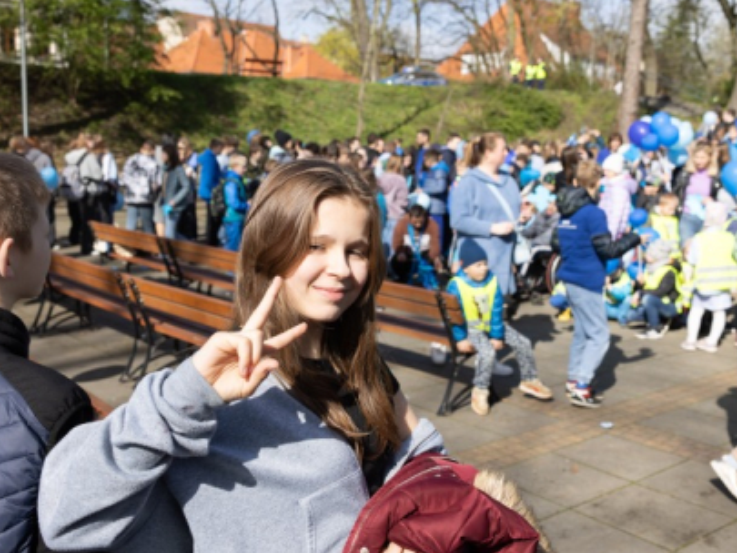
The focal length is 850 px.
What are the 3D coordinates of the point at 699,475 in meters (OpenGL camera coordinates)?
(2.04, -1.23, -5.33)

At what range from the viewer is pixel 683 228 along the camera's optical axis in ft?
34.7

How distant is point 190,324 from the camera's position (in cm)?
690

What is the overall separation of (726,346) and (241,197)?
6.13m

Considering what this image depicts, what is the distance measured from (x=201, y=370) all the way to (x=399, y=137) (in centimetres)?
3037

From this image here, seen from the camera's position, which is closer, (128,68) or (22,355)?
(22,355)

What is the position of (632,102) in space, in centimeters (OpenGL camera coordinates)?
(582, 384, -1903)

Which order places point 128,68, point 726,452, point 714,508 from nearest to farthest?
point 714,508 < point 726,452 < point 128,68

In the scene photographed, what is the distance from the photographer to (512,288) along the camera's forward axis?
788 cm

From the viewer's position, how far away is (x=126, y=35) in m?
23.6

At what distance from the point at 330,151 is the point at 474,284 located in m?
7.48

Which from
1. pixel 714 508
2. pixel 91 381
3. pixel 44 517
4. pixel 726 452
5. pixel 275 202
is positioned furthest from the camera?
pixel 91 381

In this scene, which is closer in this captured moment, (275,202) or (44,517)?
(44,517)

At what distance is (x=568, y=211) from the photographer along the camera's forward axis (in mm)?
6457

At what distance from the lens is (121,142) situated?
2435 cm

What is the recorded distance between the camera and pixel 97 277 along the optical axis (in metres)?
7.76

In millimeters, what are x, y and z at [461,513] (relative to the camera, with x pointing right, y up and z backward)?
(148, -382, -1373)

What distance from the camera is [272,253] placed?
1577 mm

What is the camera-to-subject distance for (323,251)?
156cm

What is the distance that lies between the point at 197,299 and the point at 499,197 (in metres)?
2.55

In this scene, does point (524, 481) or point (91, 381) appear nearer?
point (524, 481)

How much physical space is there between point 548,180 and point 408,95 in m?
22.3

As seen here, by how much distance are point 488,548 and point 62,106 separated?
986 inches
